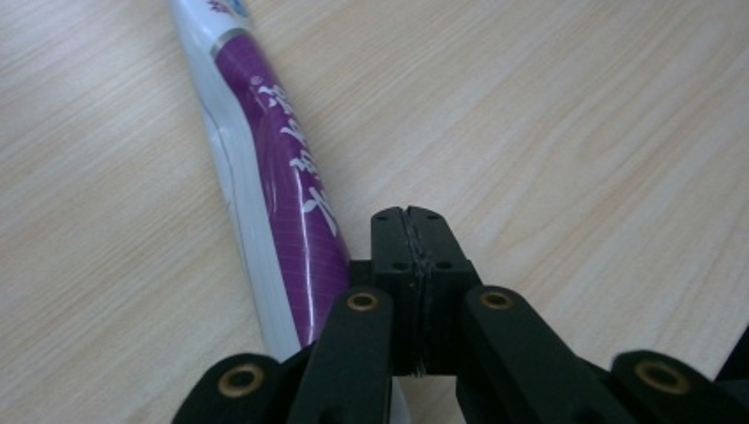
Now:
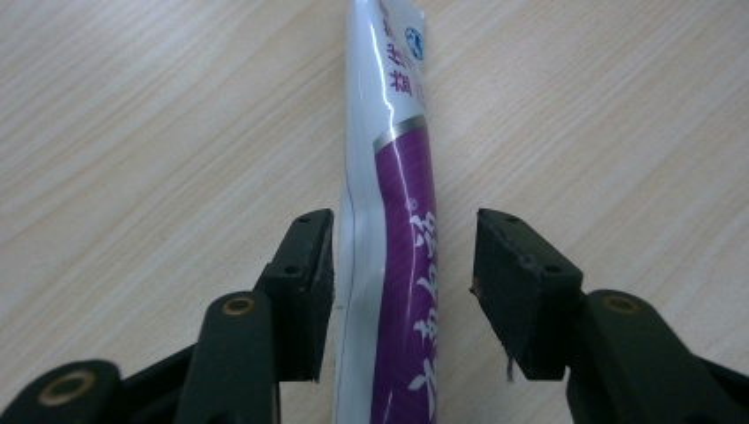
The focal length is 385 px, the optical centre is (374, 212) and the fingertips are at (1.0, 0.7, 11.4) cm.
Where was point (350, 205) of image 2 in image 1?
[211, 120]
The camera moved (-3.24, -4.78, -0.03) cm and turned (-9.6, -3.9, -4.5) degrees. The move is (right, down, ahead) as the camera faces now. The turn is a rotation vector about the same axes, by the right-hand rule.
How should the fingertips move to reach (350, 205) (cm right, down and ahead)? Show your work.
Same point in image 1: (211, 120)
Lens distortion: small
With the camera's turn undone = (211, 120) rotated by (9.6, 3.9, 4.5) degrees = (243, 40)
Parallax in y = 40 - 205 = -165 px
Pixels from centre = 40 - 212 = -172 px
Depth = (focal length * move down - pixels from centre * move ahead) / parallax = (385 * (-4.78) - (-172) * (-0.03)) / (-165) = (-1840.3 - 5.16) / (-165) = -1845.46 / (-165) = 11.2 cm
Right of the camera = (x - centre x) * depth / focal length = (350 - 374) * 11.2 / 385 = -0.7 cm
Down from the camera = (y - centre y) * depth / focal length = (205 - 212) * 11.2 / 385 = -0.2 cm
From the fingertips = (right, down, depth) - fingertips = (-0.7, -0.2, 11.2) - (1.0, 0.7, 11.4) = (-1.7, -0.9, -0.2) cm
Between the fingers? yes
